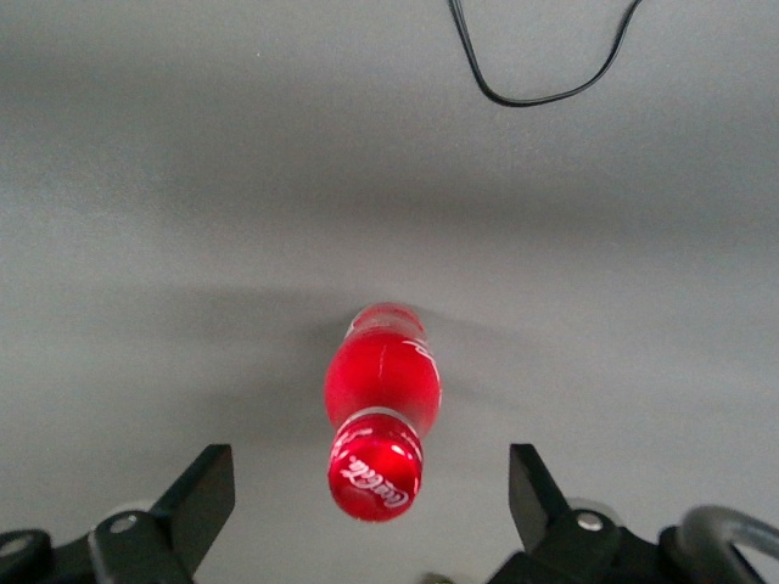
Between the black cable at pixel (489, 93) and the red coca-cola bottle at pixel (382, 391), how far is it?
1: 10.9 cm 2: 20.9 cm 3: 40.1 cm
2
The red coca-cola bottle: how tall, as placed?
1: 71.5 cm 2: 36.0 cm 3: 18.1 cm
3
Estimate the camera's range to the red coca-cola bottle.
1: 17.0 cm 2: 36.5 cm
1
